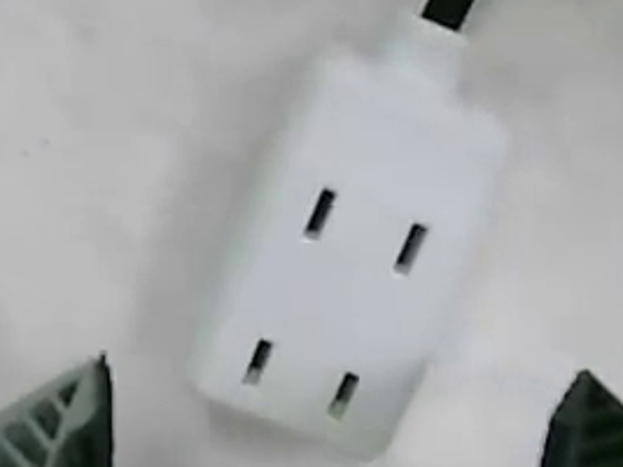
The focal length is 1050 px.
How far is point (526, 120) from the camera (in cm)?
15.0
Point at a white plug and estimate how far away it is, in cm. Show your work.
Pixel: (367, 215)
Edge pixels: (285, 426), (438, 27)
Size in pixels = √((438 − 285)² + (426 − 27)²) = 427 px
Physical size ≈ 6.2 cm
Depth = focal length × physical size / size in pixels = 1050 × 6.2 / 427 = 15.2 cm
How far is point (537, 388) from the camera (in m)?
0.160
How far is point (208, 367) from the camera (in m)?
0.157
